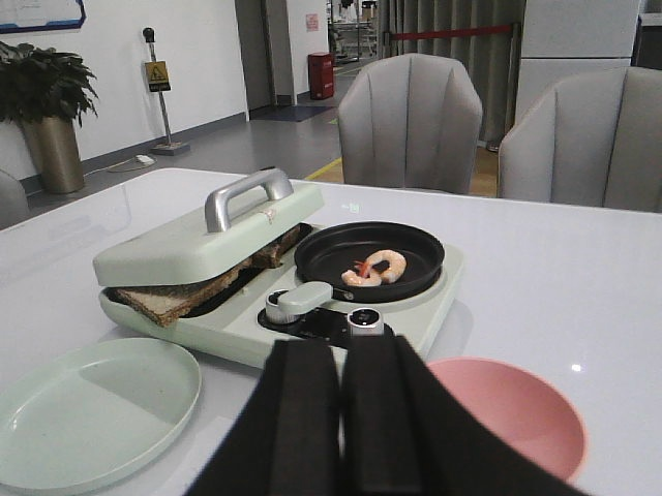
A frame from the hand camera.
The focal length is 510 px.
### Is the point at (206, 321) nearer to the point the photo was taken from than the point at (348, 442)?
No

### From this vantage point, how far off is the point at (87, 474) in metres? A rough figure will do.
~0.39 metres

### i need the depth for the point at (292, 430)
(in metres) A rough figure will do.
~0.08 metres

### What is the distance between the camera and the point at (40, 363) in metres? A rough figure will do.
~0.54 metres

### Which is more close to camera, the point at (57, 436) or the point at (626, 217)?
The point at (57, 436)

